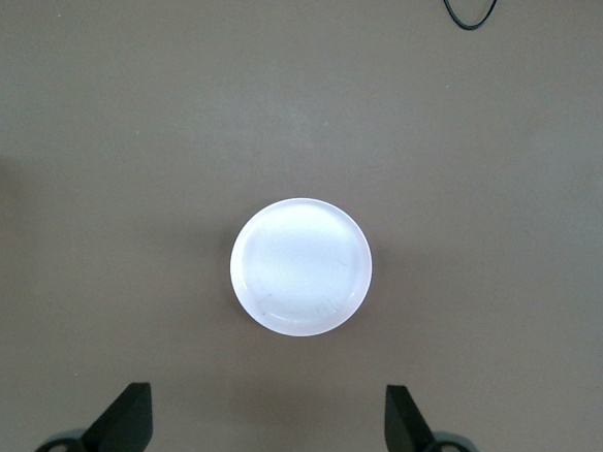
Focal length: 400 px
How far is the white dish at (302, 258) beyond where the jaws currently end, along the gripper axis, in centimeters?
37.3 cm in the pointing direction.
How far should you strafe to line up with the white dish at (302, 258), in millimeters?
I'd say 19 mm to the right.
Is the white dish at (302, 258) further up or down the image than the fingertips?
The white dish at (302, 258) is further up in the image.
